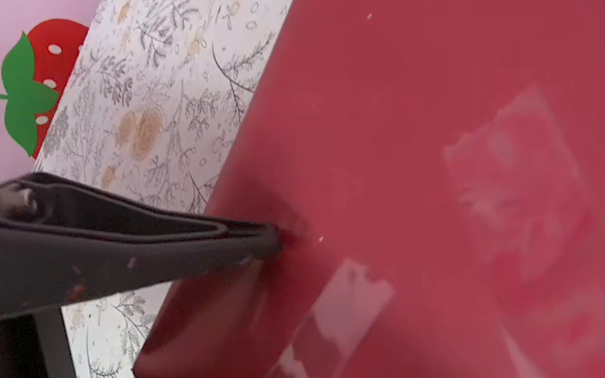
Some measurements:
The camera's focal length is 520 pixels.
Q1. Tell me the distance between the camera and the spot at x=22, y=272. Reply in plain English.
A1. From the lens, the spot at x=22, y=272 is about 9.5 cm away.

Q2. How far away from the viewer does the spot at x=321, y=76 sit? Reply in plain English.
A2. The photo places the spot at x=321, y=76 at a depth of 13.8 cm.

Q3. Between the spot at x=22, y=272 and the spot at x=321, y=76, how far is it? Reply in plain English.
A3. The real-world distance between the spot at x=321, y=76 and the spot at x=22, y=272 is approximately 8.5 cm.

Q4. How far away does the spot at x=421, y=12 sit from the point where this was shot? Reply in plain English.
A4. Seen from the camera, the spot at x=421, y=12 lies at a depth of 12.1 cm.

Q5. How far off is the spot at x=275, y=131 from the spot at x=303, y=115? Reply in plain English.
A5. A string stretched from the spot at x=303, y=115 to the spot at x=275, y=131 would measure 1.0 cm.

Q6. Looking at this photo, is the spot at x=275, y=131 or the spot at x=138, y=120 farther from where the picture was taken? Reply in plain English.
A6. Of the spot at x=275, y=131 and the spot at x=138, y=120, the one sitting further away is the spot at x=138, y=120.

